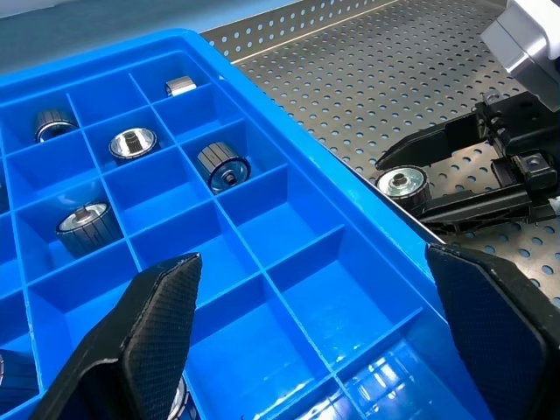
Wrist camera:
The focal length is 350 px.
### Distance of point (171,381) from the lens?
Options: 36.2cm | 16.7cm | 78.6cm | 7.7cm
7.7cm

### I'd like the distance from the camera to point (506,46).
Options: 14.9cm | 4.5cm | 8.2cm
14.9cm

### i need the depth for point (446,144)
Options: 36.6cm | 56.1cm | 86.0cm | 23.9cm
23.9cm

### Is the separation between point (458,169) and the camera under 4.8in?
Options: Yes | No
No

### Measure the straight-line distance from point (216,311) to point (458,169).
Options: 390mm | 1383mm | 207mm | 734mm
207mm

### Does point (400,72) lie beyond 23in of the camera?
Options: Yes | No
No

